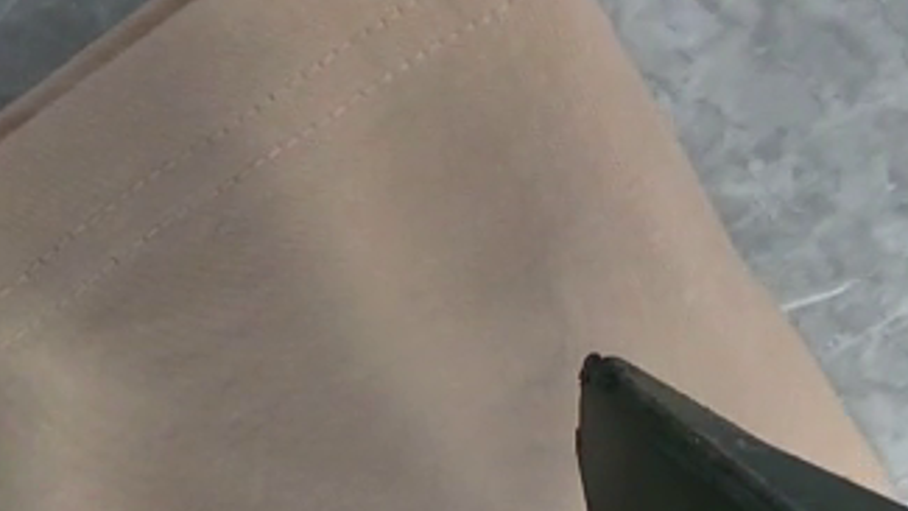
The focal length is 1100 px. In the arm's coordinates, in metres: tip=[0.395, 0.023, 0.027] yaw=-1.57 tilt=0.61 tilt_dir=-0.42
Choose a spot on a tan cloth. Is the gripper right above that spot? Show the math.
Tan cloth: at (272, 280)
Where the gripper would land: (235, 328)
Error right in the image ≈ 0.006 m
Error up in the image ≈ 0.007 m
Image right, in the arm's axes = (cos(yaw), sin(yaw)) = (cos(-1.57), sin(-1.57)) = (0.001, -1.000)
Image up, in the arm's axes = (-sin(yaw), cos(yaw)) = (1.000, 0.001)
Move = error right × image right + error up × image up = 0.006 × (0.001, -1.000) + 0.007 × (1.000, 0.001) = (0.007, -0.006) m
Target = tip + move = (0.395, 0.023) + (0.007, -0.006) = (0.402, 0.017) m
Length of the move = √(0.007² + (-0.006)²) = 0.009 m
Lined up (within 0.02 m)? 0.009 < 0.02, so yes
